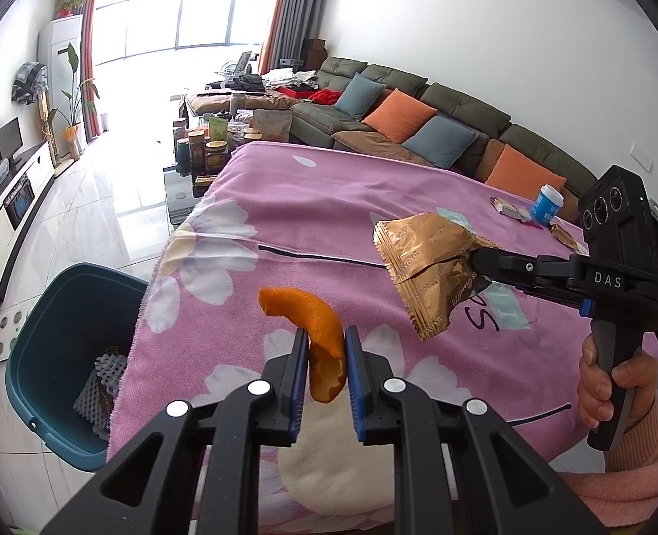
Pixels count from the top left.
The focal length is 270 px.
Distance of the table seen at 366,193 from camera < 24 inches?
Yes
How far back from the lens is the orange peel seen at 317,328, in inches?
4.5 inches
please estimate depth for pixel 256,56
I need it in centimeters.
283.4 centimeters
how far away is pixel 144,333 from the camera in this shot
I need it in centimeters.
14.4 centimeters
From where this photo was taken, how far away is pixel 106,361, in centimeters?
21.6 centimeters
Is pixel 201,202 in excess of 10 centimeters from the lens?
Yes
